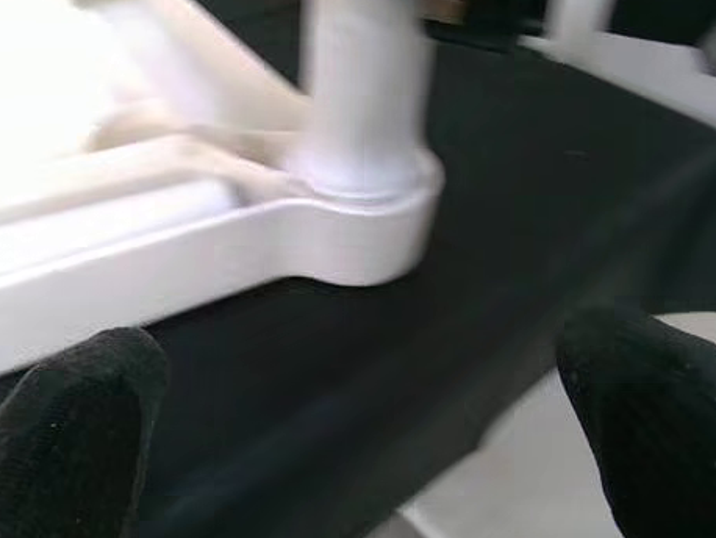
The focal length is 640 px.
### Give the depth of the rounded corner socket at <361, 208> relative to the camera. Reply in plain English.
Approximately 21.6 cm.

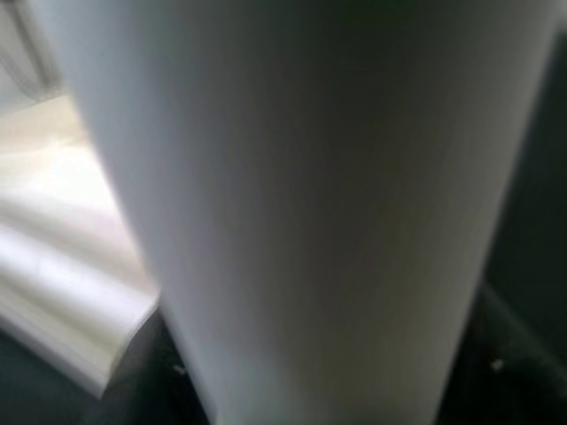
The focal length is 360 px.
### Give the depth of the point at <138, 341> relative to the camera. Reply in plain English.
Approximately 6.8 cm.

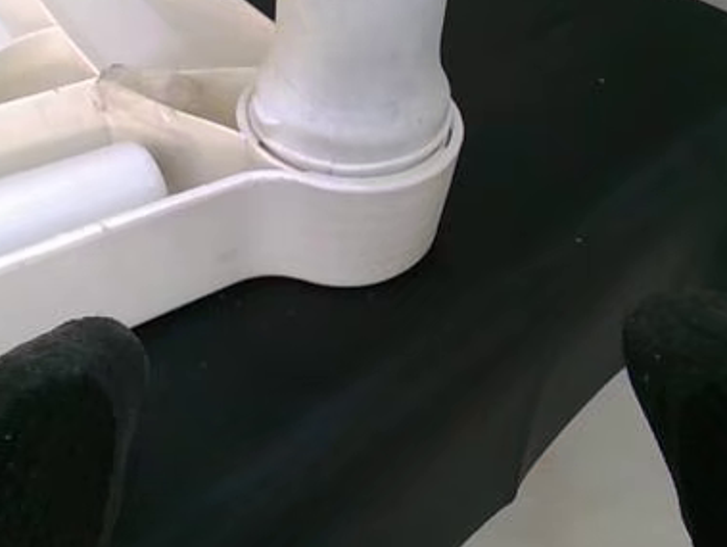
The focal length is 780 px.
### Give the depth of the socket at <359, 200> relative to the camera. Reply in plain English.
Approximately 18.5 cm.

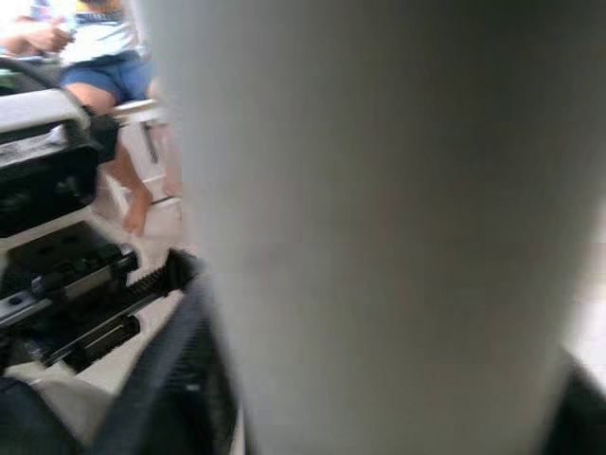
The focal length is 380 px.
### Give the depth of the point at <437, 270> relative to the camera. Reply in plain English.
Approximately 4.8 cm.

